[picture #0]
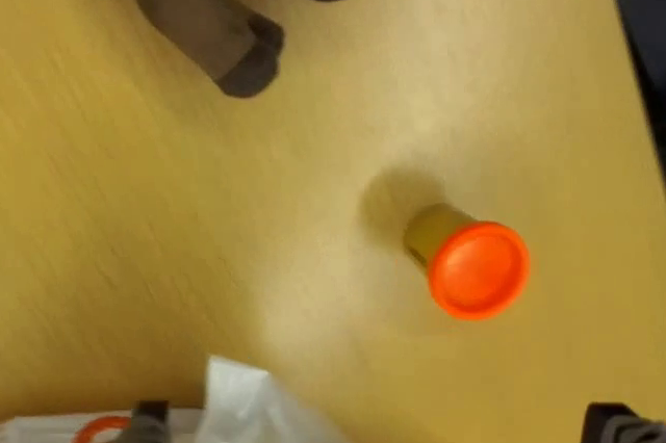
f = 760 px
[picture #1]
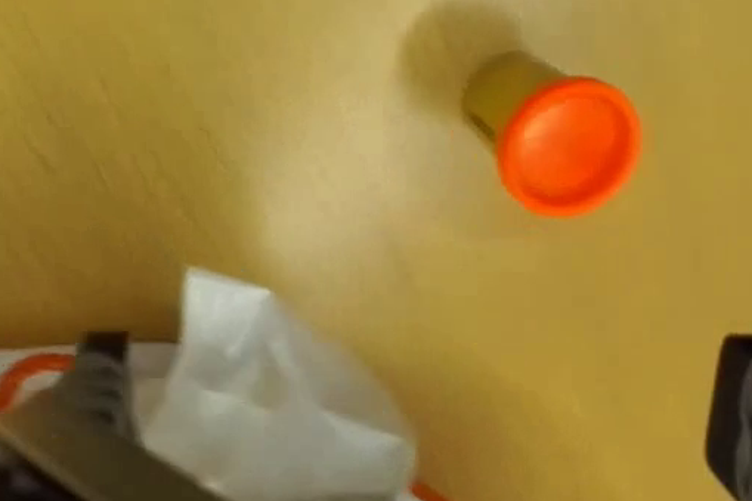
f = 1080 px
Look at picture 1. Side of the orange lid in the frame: right.
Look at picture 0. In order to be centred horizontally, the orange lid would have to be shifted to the left.
